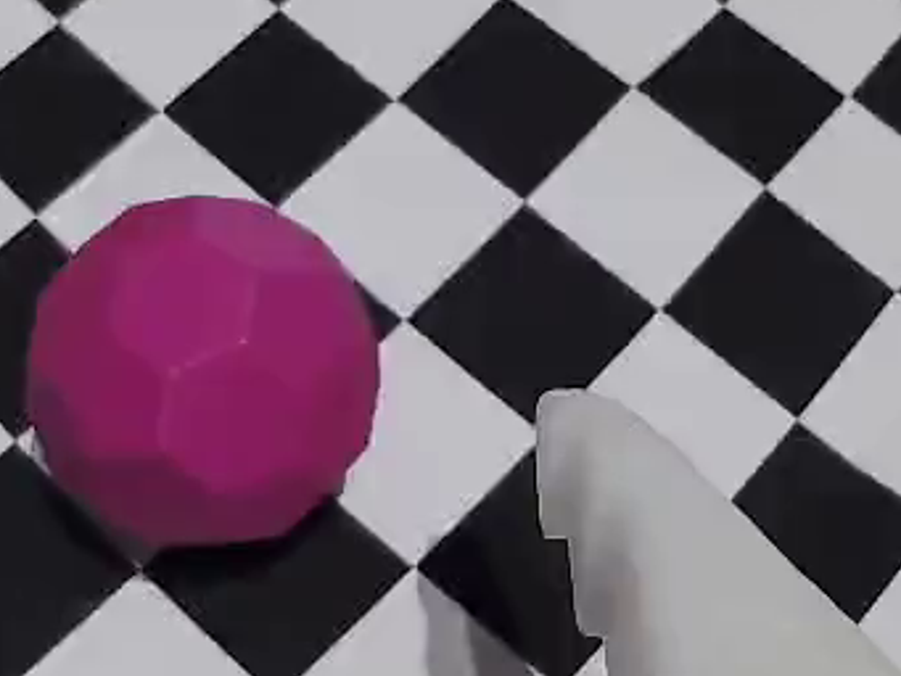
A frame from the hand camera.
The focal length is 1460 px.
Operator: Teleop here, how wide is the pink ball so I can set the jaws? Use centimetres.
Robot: Around 3.2 cm across.
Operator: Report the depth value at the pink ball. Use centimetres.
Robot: 12.3 cm from the camera.
